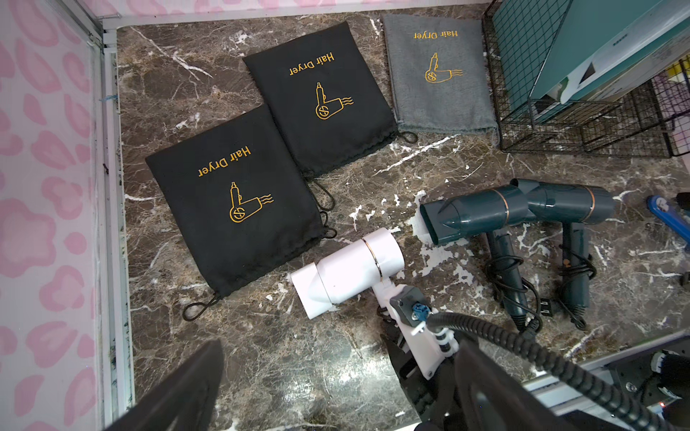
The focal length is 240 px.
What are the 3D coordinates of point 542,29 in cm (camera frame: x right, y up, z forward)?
(34.4, 29.1, 40.3)

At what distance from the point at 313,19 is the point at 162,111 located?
330mm

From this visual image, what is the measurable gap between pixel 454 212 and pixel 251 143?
0.35 meters

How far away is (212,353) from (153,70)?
20.56 inches

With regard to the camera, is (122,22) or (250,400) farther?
(122,22)

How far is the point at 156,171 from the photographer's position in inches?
15.19

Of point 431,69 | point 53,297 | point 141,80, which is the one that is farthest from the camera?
point 431,69

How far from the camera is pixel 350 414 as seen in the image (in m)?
0.36

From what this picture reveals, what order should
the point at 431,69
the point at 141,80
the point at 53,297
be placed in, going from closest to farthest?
the point at 53,297
the point at 141,80
the point at 431,69

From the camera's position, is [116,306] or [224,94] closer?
[116,306]

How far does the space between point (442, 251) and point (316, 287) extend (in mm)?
242

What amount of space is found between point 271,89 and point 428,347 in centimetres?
44.4

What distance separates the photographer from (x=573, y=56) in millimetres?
356

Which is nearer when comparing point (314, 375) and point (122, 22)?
point (314, 375)

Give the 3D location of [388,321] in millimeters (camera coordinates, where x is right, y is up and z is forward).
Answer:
(74, -144, 348)

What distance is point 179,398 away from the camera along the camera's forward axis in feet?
0.23

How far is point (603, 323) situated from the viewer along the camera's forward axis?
43.4 cm

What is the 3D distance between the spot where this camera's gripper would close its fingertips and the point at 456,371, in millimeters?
48

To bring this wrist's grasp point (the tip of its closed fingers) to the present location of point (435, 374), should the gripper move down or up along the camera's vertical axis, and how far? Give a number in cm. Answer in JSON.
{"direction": "down", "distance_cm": 11.5}

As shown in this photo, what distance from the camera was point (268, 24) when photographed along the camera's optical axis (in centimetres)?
47.1

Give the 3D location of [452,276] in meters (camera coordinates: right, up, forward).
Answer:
(0.200, -0.101, 0.418)

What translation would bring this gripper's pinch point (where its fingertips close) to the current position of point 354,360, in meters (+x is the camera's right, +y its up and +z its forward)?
(0.027, -0.161, 0.278)

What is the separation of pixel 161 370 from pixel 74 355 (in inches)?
4.96

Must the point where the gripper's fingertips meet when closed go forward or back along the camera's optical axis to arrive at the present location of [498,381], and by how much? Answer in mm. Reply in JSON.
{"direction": "back", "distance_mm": 24}

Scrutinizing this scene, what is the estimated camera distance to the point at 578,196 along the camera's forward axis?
15.81 inches

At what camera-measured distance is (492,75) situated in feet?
1.66

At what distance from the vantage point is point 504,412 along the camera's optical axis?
0.07m
